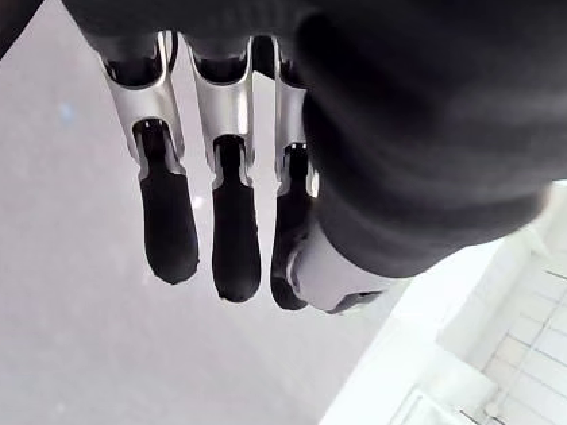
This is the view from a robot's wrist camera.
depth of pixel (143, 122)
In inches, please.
Approximately 5.0 inches
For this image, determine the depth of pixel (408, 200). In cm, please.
Approximately 6.7 centimeters
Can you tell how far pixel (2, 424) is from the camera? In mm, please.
Approximately 657 millimeters
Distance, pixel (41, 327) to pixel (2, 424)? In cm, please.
Approximately 15.7 centimeters
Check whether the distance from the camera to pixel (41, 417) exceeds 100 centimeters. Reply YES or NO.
NO
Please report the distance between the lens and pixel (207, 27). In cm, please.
Approximately 7.6 centimeters
